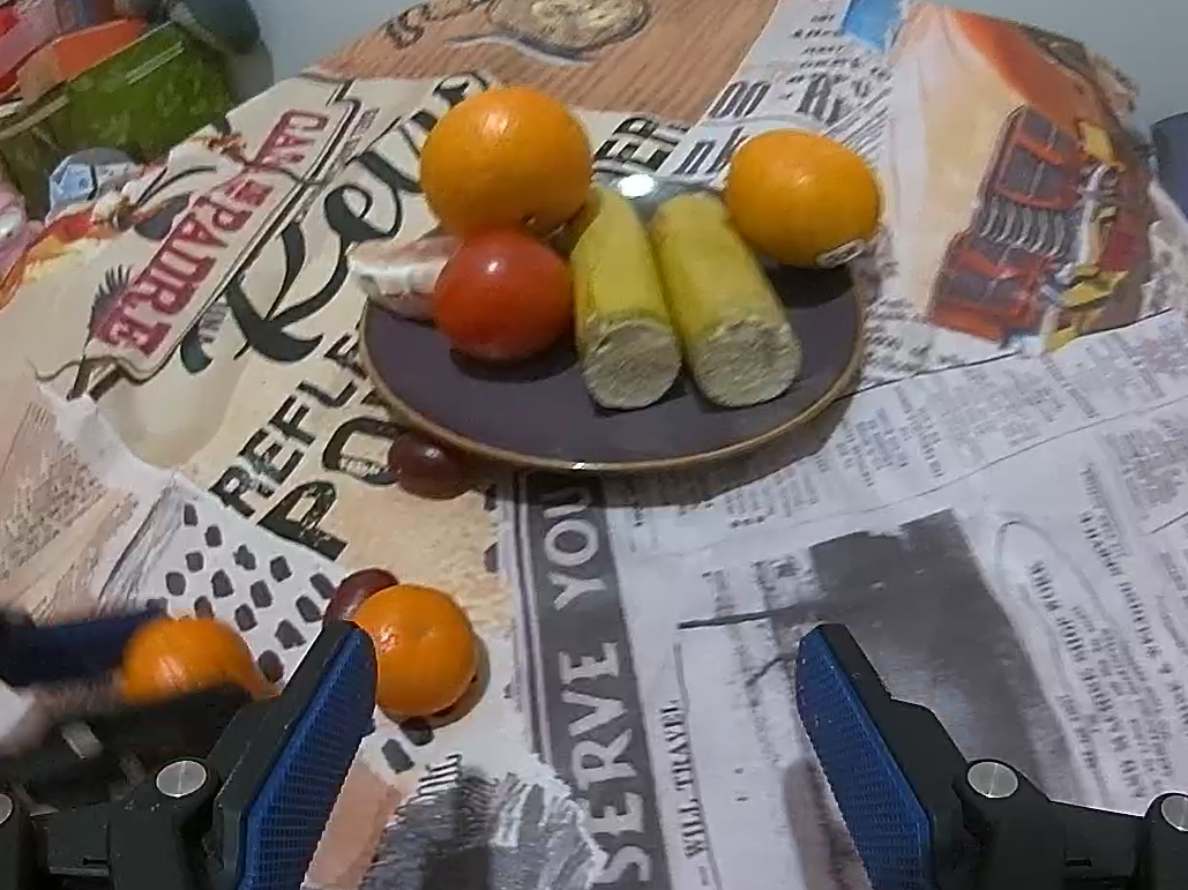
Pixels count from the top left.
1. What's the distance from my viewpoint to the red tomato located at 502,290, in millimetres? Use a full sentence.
Seen from the camera, the red tomato located at 502,290 lies at a depth of 235 millimetres.
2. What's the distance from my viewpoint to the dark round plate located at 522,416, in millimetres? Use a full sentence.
Seen from the camera, the dark round plate located at 522,416 lies at a depth of 240 millimetres.
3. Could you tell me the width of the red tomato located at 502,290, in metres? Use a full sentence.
The real width of the red tomato located at 502,290 is roughly 0.049 metres.
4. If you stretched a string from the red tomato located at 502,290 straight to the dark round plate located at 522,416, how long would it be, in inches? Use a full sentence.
The segment joining the red tomato located at 502,290 and the dark round plate located at 522,416 has a length of 1.7 inches.
